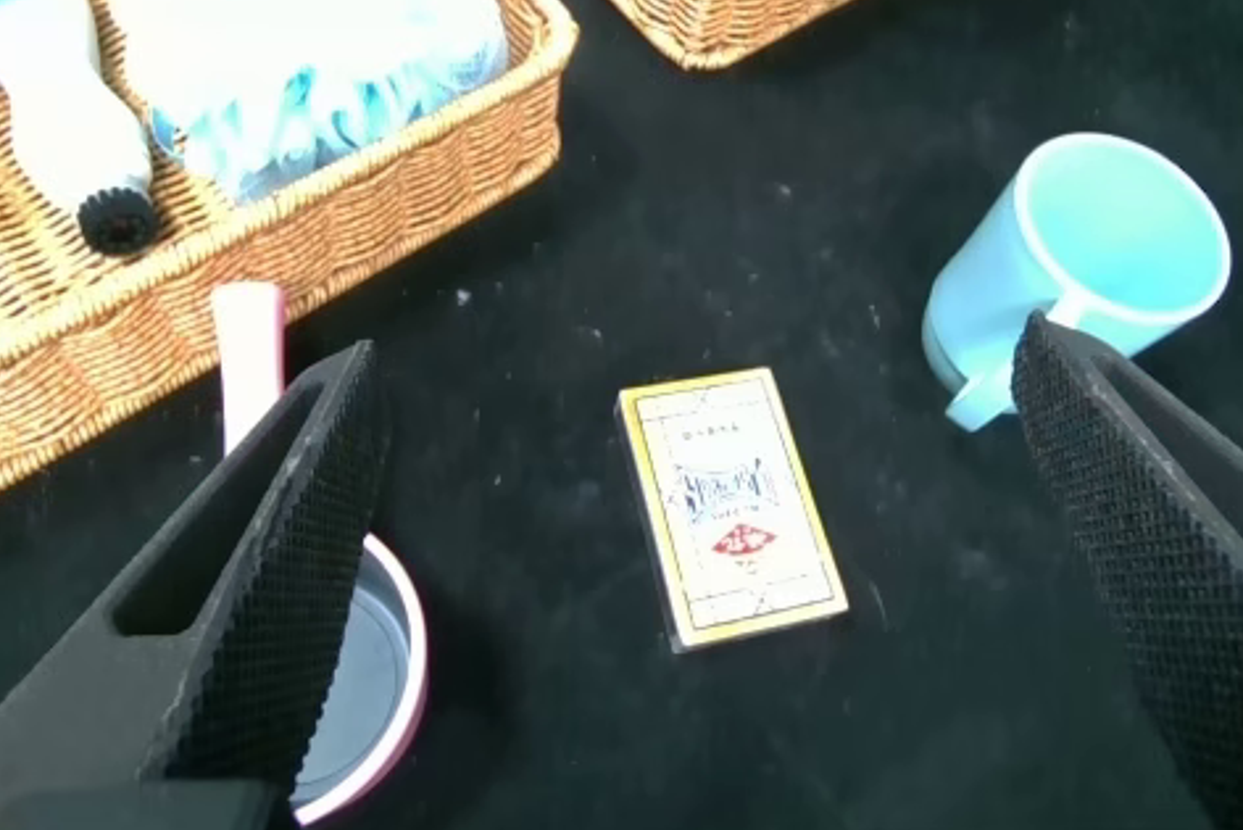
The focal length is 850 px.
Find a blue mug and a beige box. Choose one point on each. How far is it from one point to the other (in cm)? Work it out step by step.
Blue mug: pixel (1096, 246), depth ≈ 33.4 cm
Beige box: pixel (728, 504), depth ≈ 30.9 cm
Difference in the image plane ≈ 17.8 cm
Depth difference = 33.4 − 30.9 = 2.5 cm
Total distance = √(difference in the image plane² + depth difference²) = √(17.8² + 2.5²) = 18.0 cm
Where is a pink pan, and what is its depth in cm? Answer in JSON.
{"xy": [364, 707], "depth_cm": 27.9}
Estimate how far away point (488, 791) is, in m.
0.27
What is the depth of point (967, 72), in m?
0.46
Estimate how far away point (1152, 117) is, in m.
0.46
